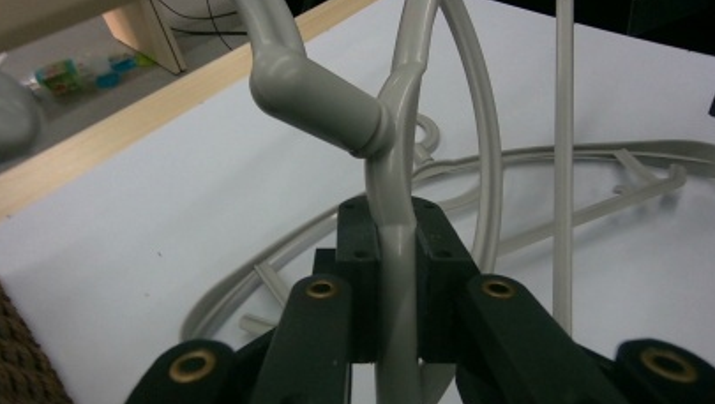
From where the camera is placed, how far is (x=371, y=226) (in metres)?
0.094

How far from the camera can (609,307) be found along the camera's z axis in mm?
254

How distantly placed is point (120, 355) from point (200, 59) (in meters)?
1.708

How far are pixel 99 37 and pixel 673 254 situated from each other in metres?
2.317

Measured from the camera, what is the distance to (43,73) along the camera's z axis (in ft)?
5.129

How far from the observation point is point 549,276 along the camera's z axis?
271 millimetres

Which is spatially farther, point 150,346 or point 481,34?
point 481,34

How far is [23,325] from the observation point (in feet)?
0.834

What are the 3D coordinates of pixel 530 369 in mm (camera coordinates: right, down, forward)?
(24, 23, 52)

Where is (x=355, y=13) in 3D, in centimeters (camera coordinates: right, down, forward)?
(-0.3, -28.1, 56.6)

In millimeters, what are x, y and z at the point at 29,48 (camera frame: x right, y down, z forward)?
(-1554, -727, 1783)

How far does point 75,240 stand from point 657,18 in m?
0.436

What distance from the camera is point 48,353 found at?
0.249 m

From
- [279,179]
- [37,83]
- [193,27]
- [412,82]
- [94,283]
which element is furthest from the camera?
[193,27]

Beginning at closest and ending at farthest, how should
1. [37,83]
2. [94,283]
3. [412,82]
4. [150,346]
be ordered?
[412,82], [150,346], [94,283], [37,83]

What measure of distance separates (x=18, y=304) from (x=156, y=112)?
240mm

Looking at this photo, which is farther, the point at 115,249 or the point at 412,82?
the point at 115,249

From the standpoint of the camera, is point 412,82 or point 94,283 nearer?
point 412,82

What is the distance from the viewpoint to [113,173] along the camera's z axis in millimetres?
352

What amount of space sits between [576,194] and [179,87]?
17.62 inches

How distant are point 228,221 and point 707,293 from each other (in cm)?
34.8

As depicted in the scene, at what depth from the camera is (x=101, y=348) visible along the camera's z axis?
0.819 ft

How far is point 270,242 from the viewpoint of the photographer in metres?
0.298
